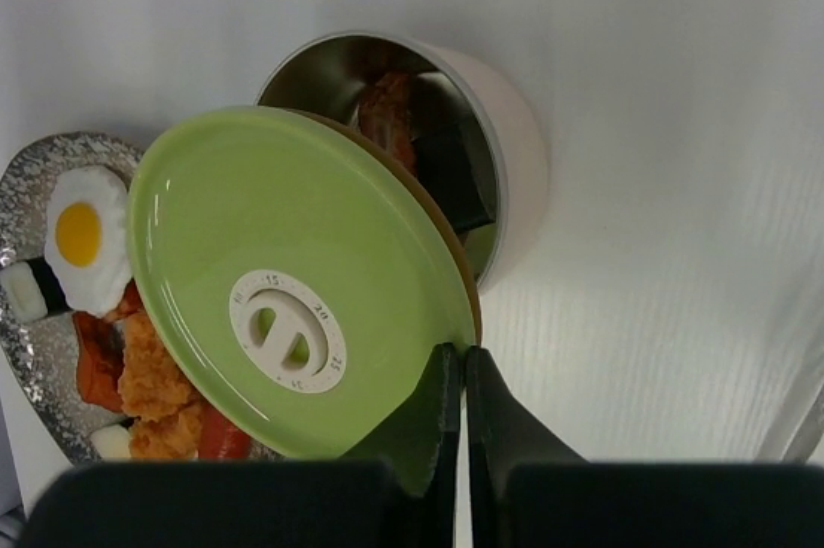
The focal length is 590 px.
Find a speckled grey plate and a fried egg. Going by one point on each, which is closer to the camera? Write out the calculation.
Speckled grey plate: at (39, 349), depth ≈ 43.1 cm
Fried egg: at (85, 241), depth ≈ 34.5 cm
Compare the depths: 34.5 < 43.1
Answer: fried egg
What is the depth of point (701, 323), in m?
0.241
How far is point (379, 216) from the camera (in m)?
0.137
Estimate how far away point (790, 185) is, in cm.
21.5
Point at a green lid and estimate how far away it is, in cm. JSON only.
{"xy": [301, 285], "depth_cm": 15.9}
